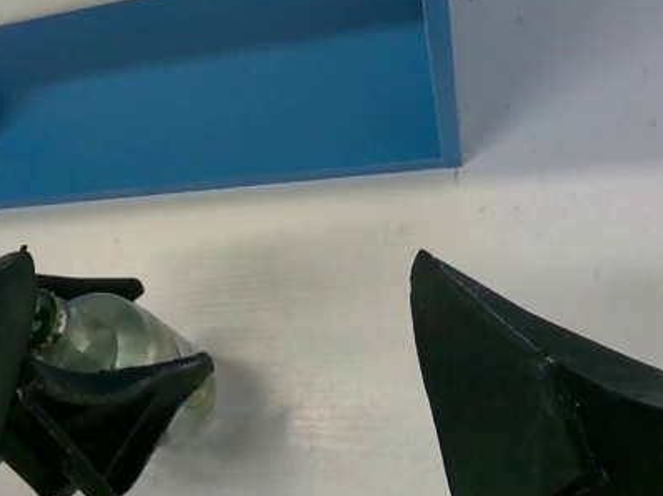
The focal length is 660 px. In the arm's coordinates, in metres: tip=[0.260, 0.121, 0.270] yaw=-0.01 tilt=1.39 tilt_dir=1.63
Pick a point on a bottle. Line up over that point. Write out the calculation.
Bottle: at (99, 333)
Spot straight below the gripper: (399, 438)
Error right in the picture: about -0.113 m
Error up in the picture: about 0.032 m
Picture right, in the arm's axes = (cos(yaw), sin(yaw)) = (cos(-0.01), sin(-0.01)) = (1.000, -0.010)
Picture up, in the arm's axes = (-sin(yaw), cos(yaw)) = (0.010, 1.000)
Move = error right * picture right + error up * picture up = -0.113 * (1.000, -0.010) + 0.032 * (0.010, 1.000) = (-0.113, 0.033) m
Target = tip + move = (0.260, 0.121) + (-0.113, 0.033) = (0.147, 0.154) m
Distance to move = sqrt((-0.113)^2 + 0.033^2) = 0.118 m
Lined up before moving (within 0.02 m)? 0.118 >= 0.02, so no
